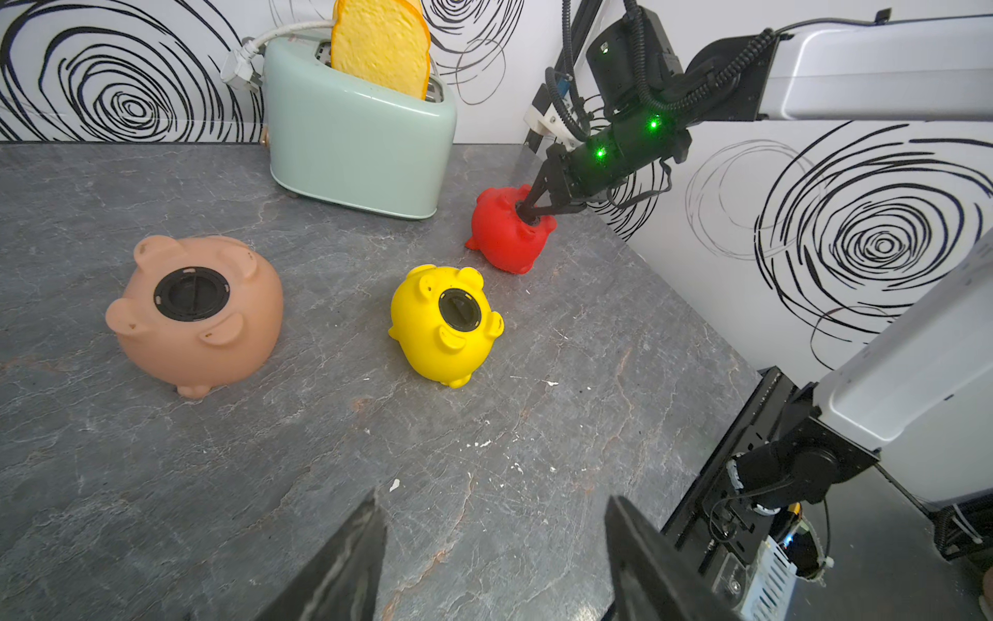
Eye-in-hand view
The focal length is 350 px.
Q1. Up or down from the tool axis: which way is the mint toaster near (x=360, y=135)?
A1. You'd move up.

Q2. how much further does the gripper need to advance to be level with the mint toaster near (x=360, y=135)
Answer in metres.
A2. Roughly 0.407 m ahead of the tips.

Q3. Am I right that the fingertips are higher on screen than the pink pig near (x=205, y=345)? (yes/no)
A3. No.

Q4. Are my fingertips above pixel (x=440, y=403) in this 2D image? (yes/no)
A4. No.

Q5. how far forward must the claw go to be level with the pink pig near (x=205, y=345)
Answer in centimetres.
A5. 14.9 cm from the fingertips.

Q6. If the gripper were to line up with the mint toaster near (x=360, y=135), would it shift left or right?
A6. The answer is left.

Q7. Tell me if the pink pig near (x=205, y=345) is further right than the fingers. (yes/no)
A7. No.

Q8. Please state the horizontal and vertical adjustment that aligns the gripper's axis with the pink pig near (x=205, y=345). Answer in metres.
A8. It's 0.205 m to the left and 0.042 m down in the gripper's frame.

